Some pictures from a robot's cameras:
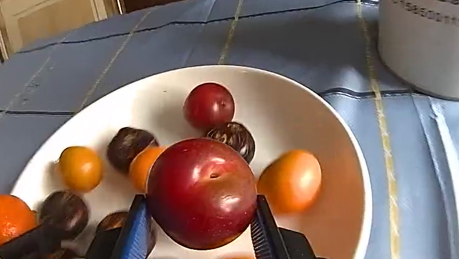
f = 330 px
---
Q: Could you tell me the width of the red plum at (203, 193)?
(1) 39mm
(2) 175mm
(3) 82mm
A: 1
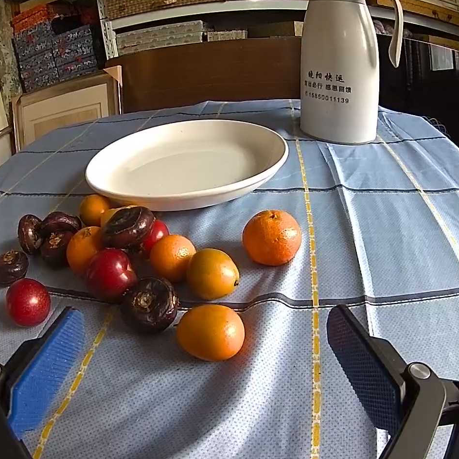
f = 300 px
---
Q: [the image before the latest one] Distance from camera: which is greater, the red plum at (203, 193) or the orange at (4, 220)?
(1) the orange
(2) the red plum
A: 1
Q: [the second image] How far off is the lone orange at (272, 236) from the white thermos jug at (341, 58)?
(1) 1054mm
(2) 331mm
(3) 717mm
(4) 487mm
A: 2
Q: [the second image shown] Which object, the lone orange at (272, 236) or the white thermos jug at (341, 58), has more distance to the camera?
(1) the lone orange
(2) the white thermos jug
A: 2
